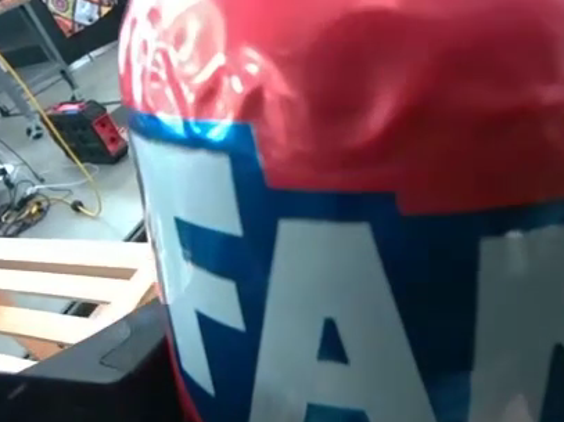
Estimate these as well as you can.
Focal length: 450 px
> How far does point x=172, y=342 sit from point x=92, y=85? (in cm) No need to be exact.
about 475 cm
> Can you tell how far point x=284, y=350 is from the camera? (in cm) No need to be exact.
about 6 cm
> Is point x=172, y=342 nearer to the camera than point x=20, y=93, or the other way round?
point x=172, y=342
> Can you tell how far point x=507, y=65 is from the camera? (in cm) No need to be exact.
about 4 cm
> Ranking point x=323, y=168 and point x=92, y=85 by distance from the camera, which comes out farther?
point x=92, y=85
